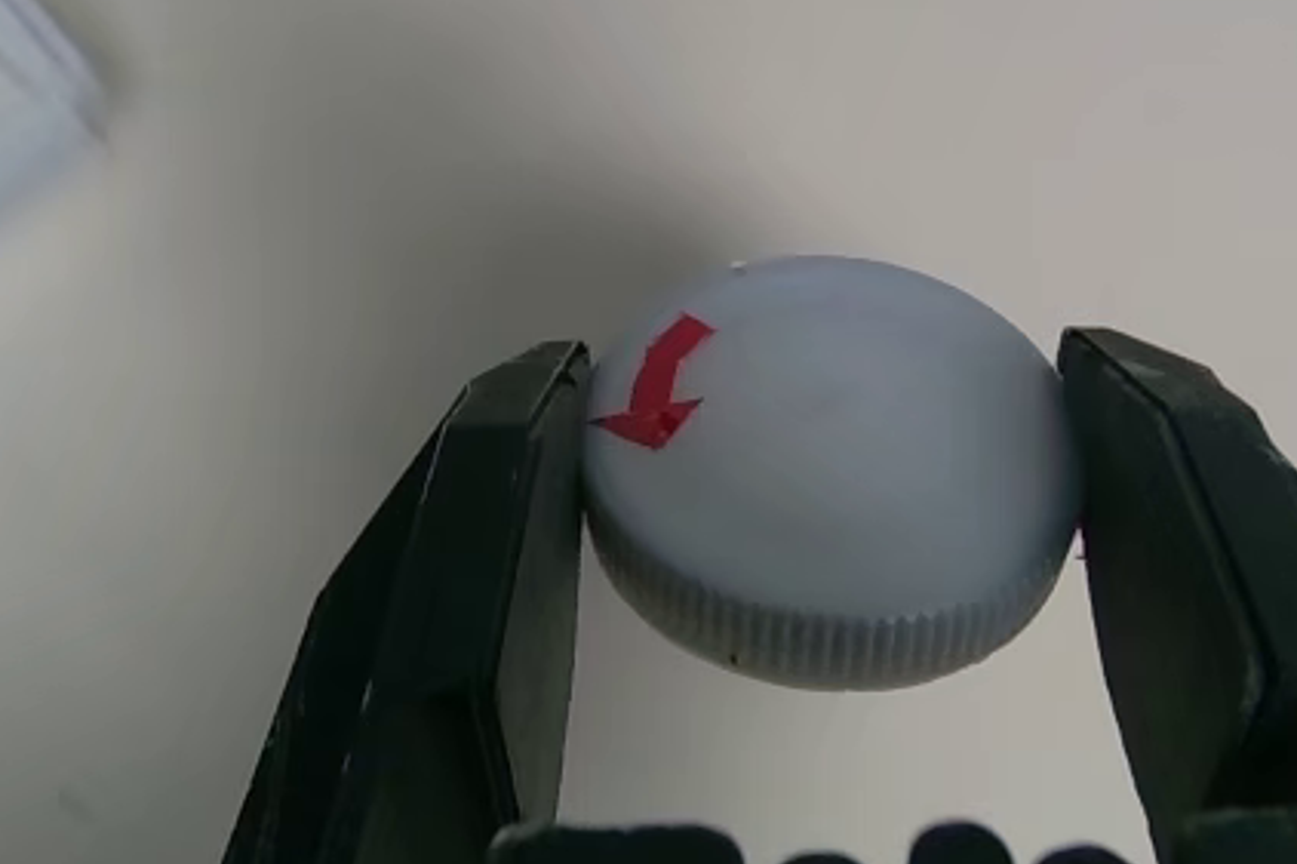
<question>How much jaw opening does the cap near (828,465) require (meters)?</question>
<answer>0.047</answer>
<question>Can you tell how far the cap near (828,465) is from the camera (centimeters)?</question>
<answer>11.3</answer>
